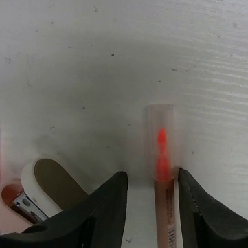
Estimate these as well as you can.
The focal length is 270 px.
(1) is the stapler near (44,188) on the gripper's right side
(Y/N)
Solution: N
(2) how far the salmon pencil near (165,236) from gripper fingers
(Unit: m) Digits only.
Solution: 0.037
